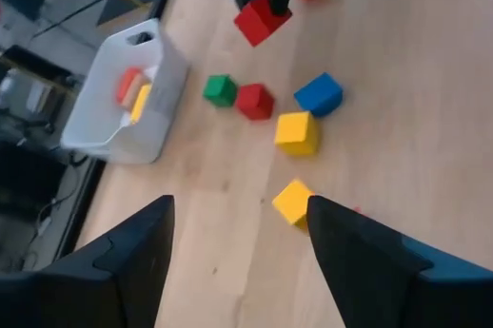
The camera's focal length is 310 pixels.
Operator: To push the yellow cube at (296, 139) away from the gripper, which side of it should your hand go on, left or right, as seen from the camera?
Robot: left
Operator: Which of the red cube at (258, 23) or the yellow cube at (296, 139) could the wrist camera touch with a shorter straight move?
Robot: the red cube
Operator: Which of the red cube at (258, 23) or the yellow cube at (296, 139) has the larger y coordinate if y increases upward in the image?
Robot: the red cube
